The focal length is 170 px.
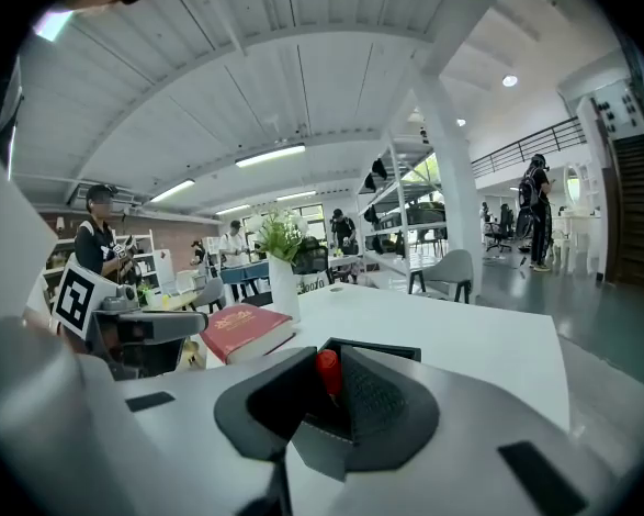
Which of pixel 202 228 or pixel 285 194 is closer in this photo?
pixel 285 194

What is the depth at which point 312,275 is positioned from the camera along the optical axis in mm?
1644

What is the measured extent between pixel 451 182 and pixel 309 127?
2277mm

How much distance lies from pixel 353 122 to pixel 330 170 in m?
1.836

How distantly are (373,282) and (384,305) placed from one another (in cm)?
241.0

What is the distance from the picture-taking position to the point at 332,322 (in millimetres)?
427

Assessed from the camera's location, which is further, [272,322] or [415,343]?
[272,322]

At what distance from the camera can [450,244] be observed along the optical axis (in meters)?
1.306

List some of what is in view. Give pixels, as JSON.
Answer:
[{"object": "pen", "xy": [327, 371]}]

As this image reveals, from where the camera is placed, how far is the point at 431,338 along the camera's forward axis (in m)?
0.274

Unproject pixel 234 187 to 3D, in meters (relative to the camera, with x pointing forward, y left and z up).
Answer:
(3.995, 2.334, 1.896)

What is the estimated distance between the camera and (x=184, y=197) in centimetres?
367.0

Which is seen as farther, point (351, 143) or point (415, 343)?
point (351, 143)

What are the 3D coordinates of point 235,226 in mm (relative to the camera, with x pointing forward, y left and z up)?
(2974, 1656, 607)

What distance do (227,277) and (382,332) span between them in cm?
263.7

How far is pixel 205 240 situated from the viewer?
5.088 m

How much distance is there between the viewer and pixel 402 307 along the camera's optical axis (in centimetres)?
43.9

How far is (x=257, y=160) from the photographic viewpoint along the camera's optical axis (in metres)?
2.438
